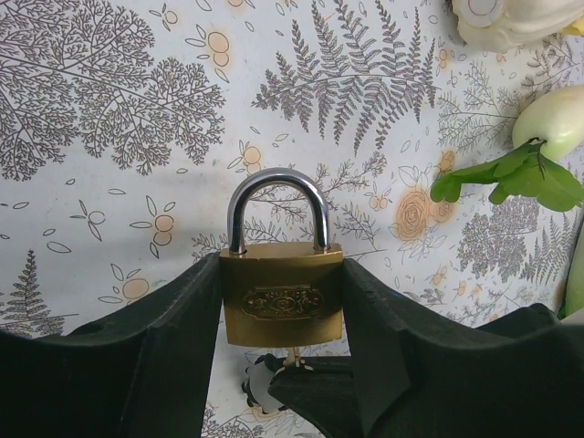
If I'm looking through this camera, how far away is the point at (43, 270), in cm? Roughly is fine. Don't use digits. Answer: sixteen centimetres
Need the camera-distance difference: the point at (537, 105) minus the point at (202, 130). Give it in cm. Roughly is fine. Don't use digits. Answer: thirteen centimetres
Distance between the point at (202, 173) and the point at (537, 105) please
Give it in cm. Roughly is fine. Don't use digits. Answer: thirty centimetres
If you measured straight from the point at (202, 130) to the point at (43, 270) with a ruler, what would you get, in cm? Roughly is fine. Don't use digits. Answer: ten centimetres
